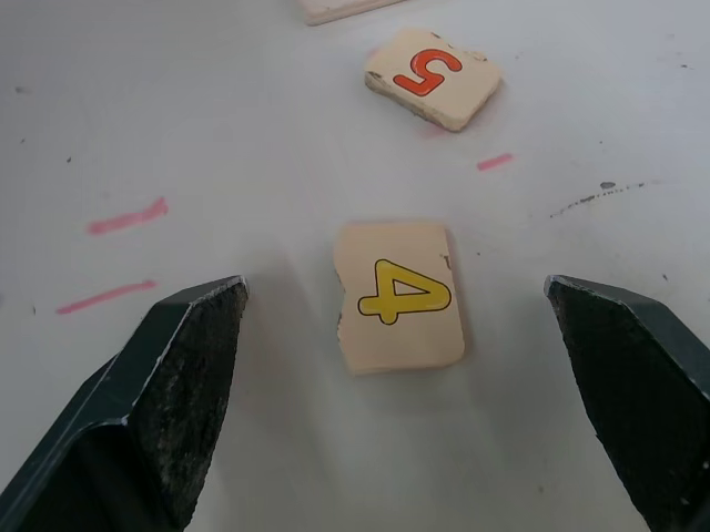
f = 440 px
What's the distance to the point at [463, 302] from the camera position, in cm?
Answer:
10.3cm, roughly.
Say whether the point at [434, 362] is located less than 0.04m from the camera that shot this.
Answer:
no
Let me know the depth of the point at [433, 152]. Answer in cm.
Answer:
Somewhere near 12.1cm.
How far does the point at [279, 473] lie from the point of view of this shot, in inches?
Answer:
3.4in.
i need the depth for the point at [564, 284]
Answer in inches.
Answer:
3.7in or so.
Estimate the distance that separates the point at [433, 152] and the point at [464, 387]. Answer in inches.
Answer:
I'd say 2.5in.
